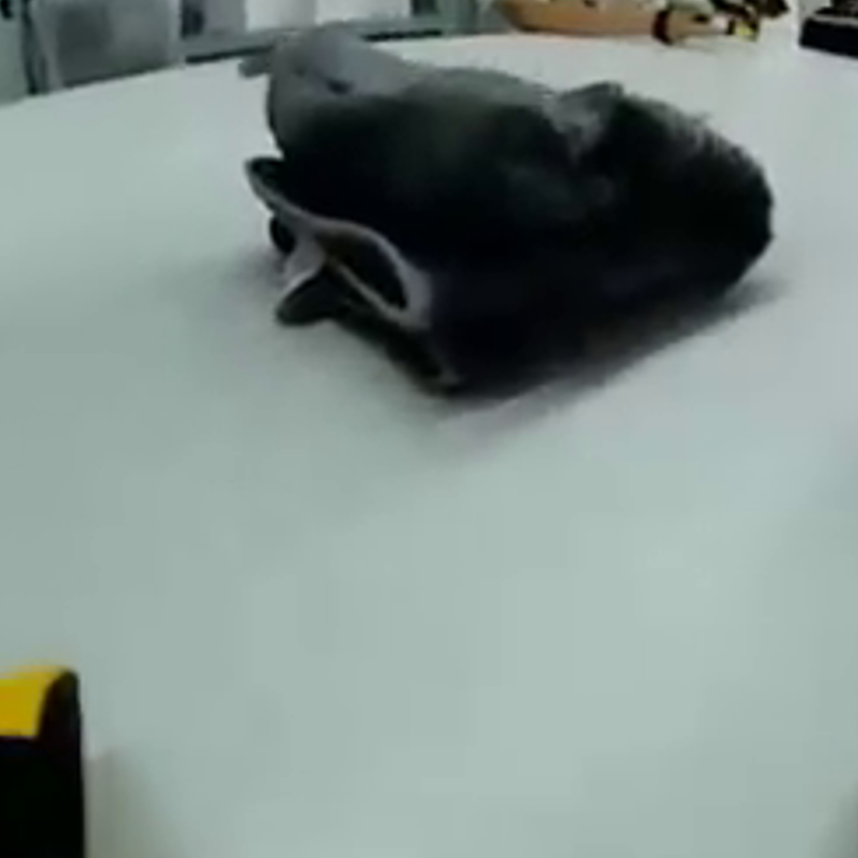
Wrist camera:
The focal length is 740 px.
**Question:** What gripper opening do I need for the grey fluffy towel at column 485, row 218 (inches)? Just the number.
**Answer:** 3.7

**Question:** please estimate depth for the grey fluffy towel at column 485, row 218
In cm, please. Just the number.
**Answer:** 21.8

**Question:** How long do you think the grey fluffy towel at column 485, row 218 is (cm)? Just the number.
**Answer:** 20.3

